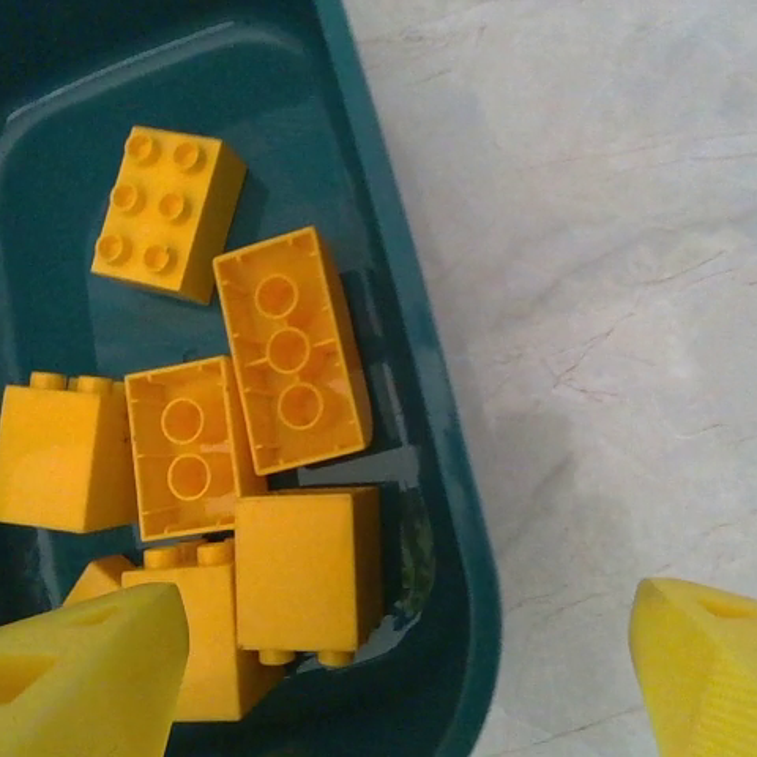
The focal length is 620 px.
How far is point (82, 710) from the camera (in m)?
0.066
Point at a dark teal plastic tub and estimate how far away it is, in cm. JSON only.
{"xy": [22, 95], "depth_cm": 21.4}
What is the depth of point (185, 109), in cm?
21.2
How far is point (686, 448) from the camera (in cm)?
17.3
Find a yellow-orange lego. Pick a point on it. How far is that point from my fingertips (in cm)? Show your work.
Where the fingertips would meet: pixel (406, 614), depth ≈ 9.3 cm
Yellow-orange lego: pixel (303, 393), depth ≈ 17.0 cm
Ahead = object depth - fingertip depth = 17.0 - 9.3 = 7.7 cm
Right of the fingertips ≈ -2.7 cm
Down from the fingertips ≈ -3.2 cm
Straight-line distance = √(ahead² + right² + down²) = √(7.7² + (-2.7)² + (-3.2)²) = 8.8 cm
